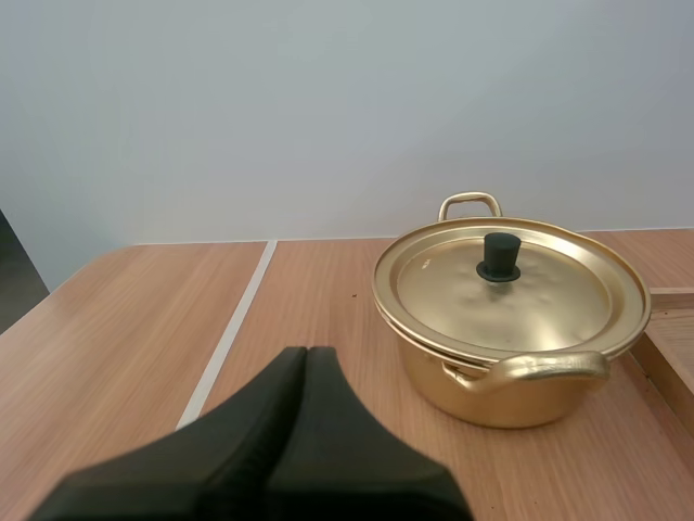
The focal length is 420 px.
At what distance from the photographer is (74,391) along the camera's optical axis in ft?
1.029

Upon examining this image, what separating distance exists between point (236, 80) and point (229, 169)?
9.6 cm

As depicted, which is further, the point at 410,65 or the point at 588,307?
the point at 410,65

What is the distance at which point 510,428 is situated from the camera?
25.6 cm

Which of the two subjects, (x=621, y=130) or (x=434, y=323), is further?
(x=621, y=130)

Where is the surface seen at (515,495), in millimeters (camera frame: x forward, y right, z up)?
(225, 87, -127)

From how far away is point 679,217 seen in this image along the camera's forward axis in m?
0.462

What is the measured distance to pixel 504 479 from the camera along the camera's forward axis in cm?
23.3

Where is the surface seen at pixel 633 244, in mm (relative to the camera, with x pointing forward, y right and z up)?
(445, 297, 16)

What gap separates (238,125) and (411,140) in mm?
183

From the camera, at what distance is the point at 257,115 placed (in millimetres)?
437

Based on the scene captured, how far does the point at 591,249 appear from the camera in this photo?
30.0cm

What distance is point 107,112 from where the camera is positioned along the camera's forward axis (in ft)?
1.453

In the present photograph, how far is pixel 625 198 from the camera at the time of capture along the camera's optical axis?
456 millimetres

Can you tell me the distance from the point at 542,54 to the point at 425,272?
25.8 centimetres

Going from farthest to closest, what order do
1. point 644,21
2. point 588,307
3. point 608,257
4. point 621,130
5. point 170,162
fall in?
1. point 170,162
2. point 621,130
3. point 644,21
4. point 608,257
5. point 588,307

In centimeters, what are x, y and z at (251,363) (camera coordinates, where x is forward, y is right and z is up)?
(32.7, -8.1, -8.1)

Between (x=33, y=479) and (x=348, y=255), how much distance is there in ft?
1.040

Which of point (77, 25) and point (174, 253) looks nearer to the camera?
point (77, 25)

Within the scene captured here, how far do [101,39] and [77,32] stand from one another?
0.022 metres

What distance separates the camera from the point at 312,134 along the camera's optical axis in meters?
0.443

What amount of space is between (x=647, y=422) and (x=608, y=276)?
0.093 m

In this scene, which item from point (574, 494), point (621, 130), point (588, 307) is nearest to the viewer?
point (574, 494)
